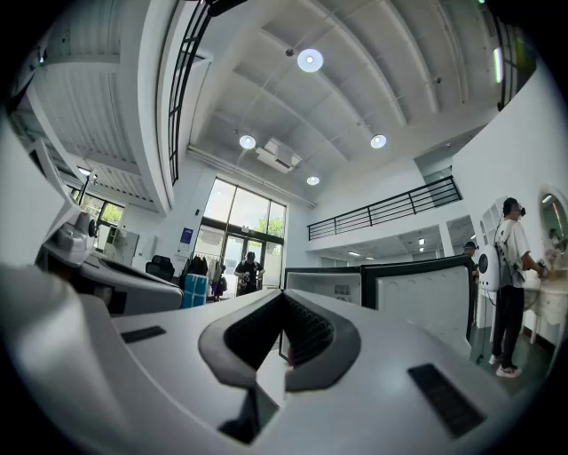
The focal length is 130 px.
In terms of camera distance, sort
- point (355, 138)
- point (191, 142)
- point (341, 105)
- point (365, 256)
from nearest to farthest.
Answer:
point (341, 105) → point (191, 142) → point (355, 138) → point (365, 256)

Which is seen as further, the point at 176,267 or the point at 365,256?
the point at 365,256

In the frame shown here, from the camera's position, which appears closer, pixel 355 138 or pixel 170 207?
pixel 170 207

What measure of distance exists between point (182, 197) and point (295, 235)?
4286 mm

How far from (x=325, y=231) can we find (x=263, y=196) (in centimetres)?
283.9

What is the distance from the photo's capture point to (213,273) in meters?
3.507

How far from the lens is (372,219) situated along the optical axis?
3.900m

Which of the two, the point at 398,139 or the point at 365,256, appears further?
the point at 365,256

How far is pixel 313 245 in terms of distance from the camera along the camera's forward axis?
549.9 centimetres

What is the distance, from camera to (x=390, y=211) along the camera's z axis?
11.453 feet

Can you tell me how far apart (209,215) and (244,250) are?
166.0cm

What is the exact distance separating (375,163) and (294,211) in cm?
369.8

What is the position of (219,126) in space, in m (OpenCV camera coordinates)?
(-2.151, -3.271, 3.615)

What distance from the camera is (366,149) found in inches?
166.02

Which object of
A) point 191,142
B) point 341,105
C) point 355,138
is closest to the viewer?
point 341,105

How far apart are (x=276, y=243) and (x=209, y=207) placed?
279.5cm

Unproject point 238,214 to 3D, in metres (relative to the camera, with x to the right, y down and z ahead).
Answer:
(-1.633, -0.383, 4.591)

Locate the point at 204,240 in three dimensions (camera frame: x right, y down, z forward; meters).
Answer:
(-2.494, 0.464, 3.824)

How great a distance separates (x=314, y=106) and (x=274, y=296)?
15.786 ft

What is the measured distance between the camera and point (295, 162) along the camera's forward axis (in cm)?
455.6

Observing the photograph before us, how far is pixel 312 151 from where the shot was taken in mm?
4583

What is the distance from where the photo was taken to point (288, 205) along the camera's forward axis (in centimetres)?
564.5

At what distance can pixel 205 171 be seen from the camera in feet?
13.216
